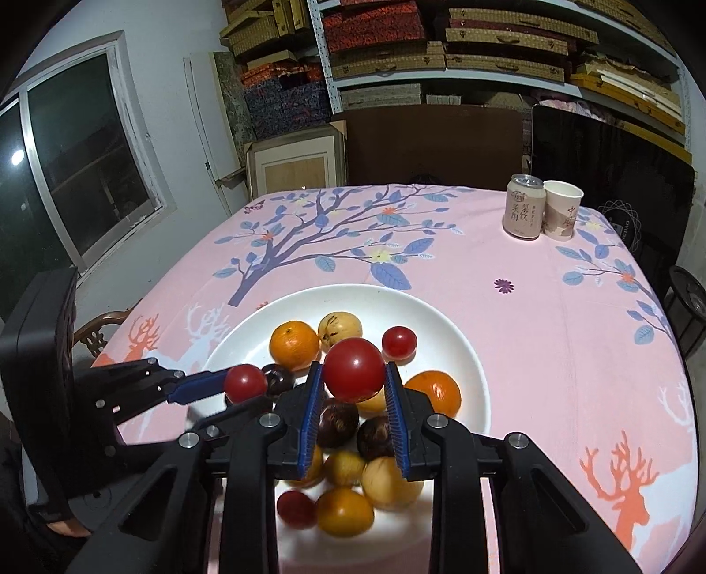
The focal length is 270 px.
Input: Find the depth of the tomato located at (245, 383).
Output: 6.2in
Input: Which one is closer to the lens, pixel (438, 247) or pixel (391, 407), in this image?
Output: Pixel (391, 407)
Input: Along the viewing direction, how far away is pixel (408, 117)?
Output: 39.4in
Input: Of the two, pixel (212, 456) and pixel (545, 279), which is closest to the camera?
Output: Pixel (212, 456)
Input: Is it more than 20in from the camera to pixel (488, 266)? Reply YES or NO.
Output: NO
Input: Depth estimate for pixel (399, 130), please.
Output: 41.5in
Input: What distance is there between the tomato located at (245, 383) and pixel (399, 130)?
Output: 49.2in
